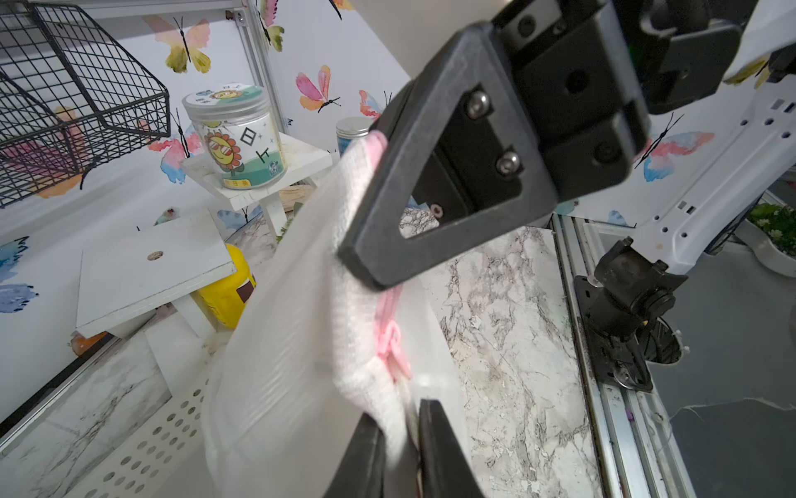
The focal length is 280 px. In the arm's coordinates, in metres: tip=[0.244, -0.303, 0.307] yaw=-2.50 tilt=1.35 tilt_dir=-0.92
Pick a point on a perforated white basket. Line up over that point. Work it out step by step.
Perforated white basket: pixel (134, 471)
Where the gripper would land: below the image
Offset right in the image ≈ -0.282 m
Offset up in the image ≈ 0.046 m
Image right, in the arm's axes = (cos(yaw), sin(yaw)) = (cos(-2.50), sin(-2.50)) = (-0.801, -0.598)
Image up, in the arm's axes = (-sin(yaw), cos(yaw)) = (0.598, -0.801)
Move = offset right × image right + offset up × image up = -0.282 × (-0.801, -0.598) + 0.046 × (0.598, -0.801) = (0.253, 0.132) m
New position = tip + move = (0.244, -0.303) + (0.253, 0.132) = (0.497, -0.171) m
Length of the move = √(0.253² + 0.132²) = 0.285 m
Lined up to begin with (within 0.02 m)? 0.285 ≥ 0.02, so no
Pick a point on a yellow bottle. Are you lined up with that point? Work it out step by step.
Yellow bottle: pixel (225, 296)
Where the gripper would land: below the image
Offset right in the image ≈ -0.259 m
Offset up in the image ≈ 0.231 m
Image right, in the arm's axes = (cos(yaw), sin(yaw)) = (cos(-2.50), sin(-2.50)) = (-0.801, -0.598)
Image up, in the arm's axes = (-sin(yaw), cos(yaw)) = (0.598, -0.801)
Move = offset right × image right + offset up × image up = -0.259 × (-0.801, -0.598) + 0.231 × (0.598, -0.801) = (0.346, -0.030) m
New position = tip + move = (0.244, -0.303) + (0.346, -0.030) = (0.590, -0.333) m
Length of the move = √(0.346² + (-0.030)²) = 0.347 m
Lined up (within 0.02 m)? 0.347 ≥ 0.02, so no
